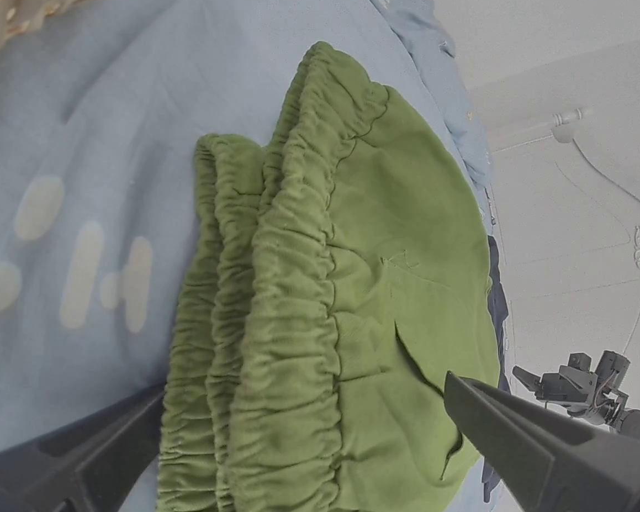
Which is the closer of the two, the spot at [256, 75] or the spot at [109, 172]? The spot at [109, 172], I think.
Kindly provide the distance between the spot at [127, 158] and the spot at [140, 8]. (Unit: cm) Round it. Estimated: 6 centimetres.
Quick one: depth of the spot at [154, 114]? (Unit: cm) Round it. I'd estimate 7 centimetres.
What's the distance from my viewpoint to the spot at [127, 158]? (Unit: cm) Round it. 7 centimetres, roughly.
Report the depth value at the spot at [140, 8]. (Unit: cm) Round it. I'd say 7 centimetres.
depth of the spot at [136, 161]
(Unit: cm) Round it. Maybe 7 centimetres.
